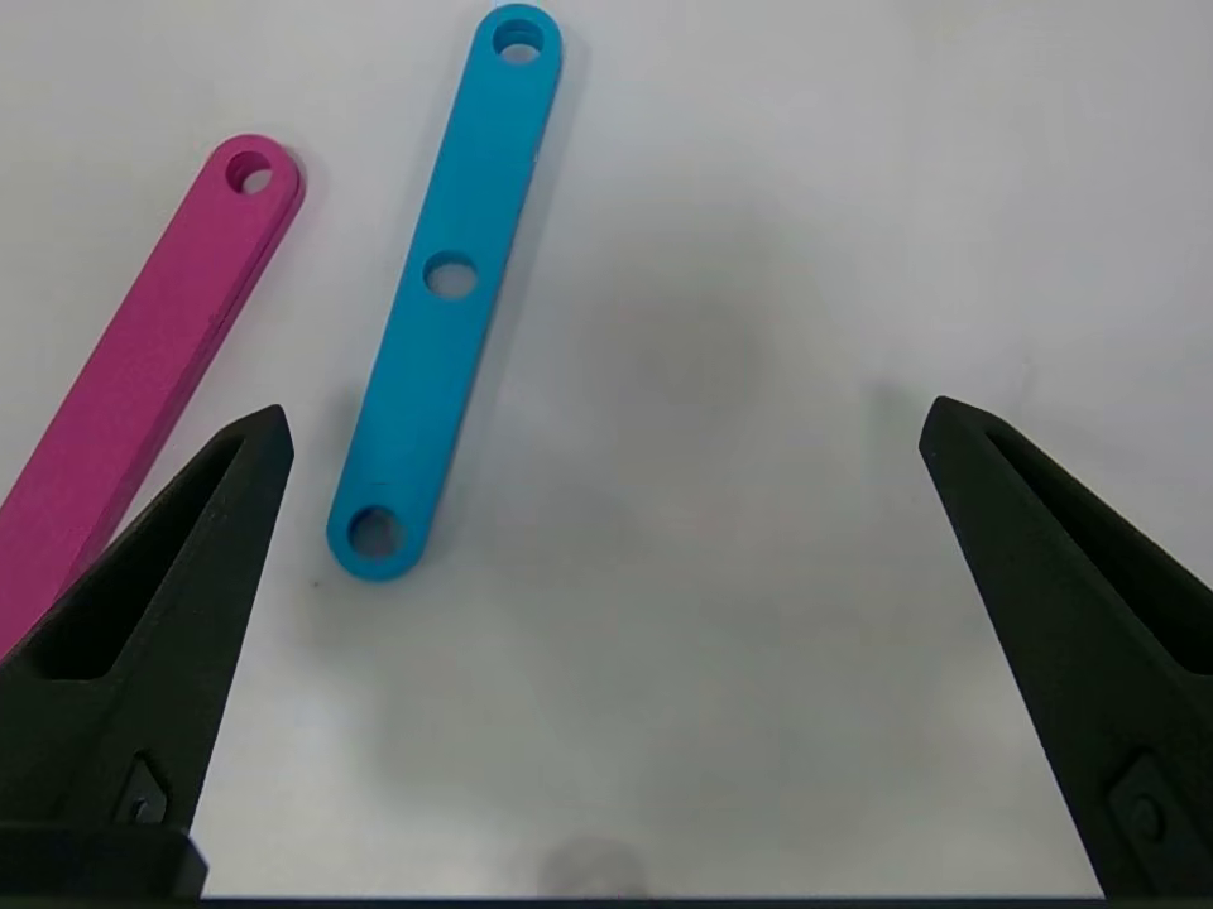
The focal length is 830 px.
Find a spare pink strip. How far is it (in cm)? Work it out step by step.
Pixel: (109, 431)
Endpoints: (52, 419), (147, 475)
Apparent size = sqrt((147 - 52)^2 + (475 - 419)^2) = 110 px
Real size ≈ 2.0 cm
Distance from the camera = focal length * real size / apparent size = 830 * 2.0 / 110 = 15.1 cm
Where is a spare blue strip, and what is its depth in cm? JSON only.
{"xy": [449, 291], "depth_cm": 16.2}
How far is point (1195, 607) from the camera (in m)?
0.08
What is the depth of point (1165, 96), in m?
0.17
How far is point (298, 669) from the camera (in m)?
0.15
